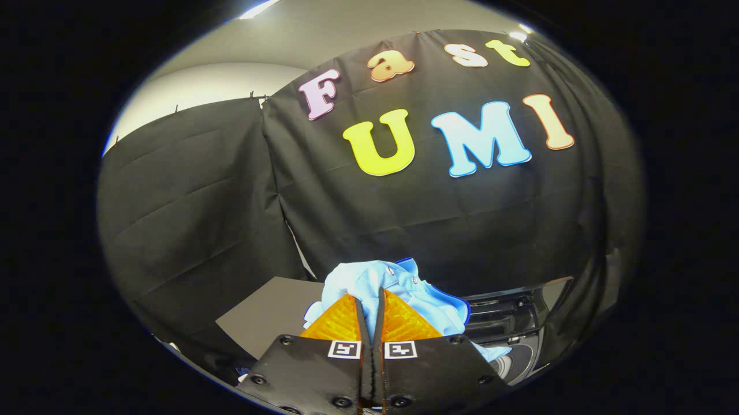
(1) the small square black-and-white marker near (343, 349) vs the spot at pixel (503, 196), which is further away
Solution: The spot at pixel (503, 196)
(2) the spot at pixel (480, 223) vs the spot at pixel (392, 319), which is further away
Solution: The spot at pixel (480, 223)
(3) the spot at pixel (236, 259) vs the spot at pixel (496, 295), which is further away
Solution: The spot at pixel (236, 259)
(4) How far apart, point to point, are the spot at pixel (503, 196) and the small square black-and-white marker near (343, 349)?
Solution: Approx. 80.7 centimetres
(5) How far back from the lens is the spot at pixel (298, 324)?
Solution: Approx. 28.2 centimetres
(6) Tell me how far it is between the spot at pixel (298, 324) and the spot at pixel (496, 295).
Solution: Approx. 36.7 centimetres
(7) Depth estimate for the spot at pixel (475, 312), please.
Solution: Approx. 25.4 centimetres
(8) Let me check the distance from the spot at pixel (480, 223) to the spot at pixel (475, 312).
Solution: Approx. 55.9 centimetres
